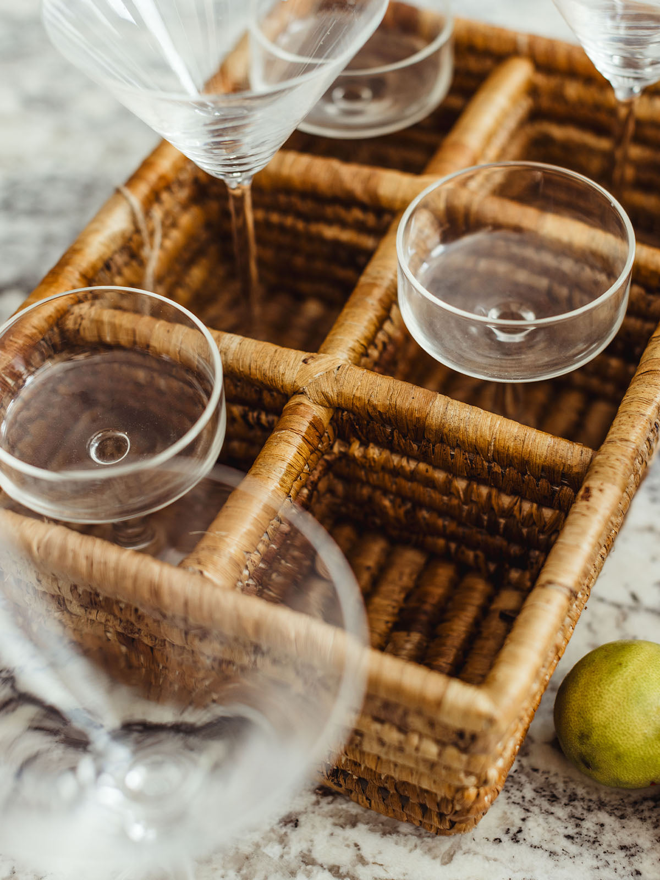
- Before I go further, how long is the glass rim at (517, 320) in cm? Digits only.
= 9.5
